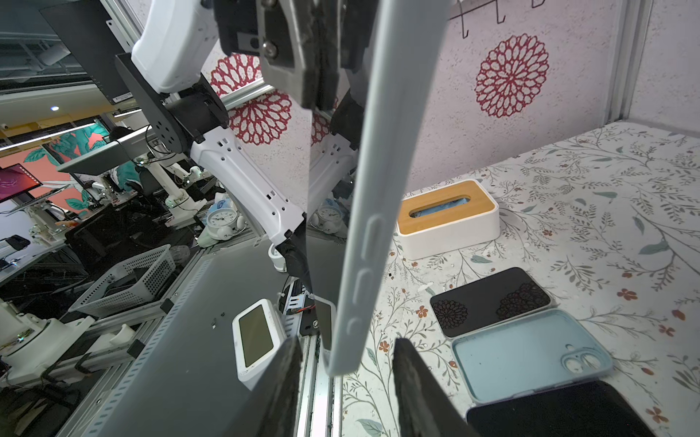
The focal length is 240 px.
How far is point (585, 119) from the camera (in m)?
0.654
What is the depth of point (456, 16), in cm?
54.4
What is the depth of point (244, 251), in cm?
77.6
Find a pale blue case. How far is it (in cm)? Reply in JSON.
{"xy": [514, 357], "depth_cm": 29.7}
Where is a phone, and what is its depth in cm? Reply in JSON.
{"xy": [504, 295], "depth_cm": 35.5}
